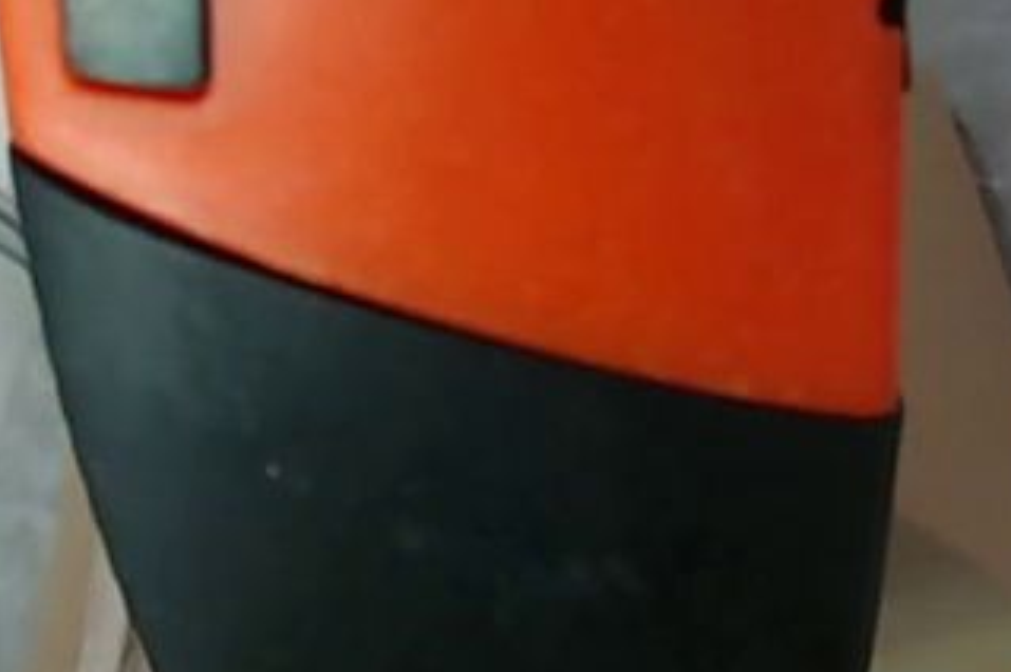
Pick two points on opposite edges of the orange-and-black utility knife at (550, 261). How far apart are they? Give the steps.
Physical span ≈ 3.6 cm
Edge pixels: (47, 318), (897, 223)
Apparent span = √((897 - 47)² + (318 - 223)²) = 855 px
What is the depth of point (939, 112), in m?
0.45
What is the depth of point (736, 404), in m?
0.05
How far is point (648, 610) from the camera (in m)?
0.06
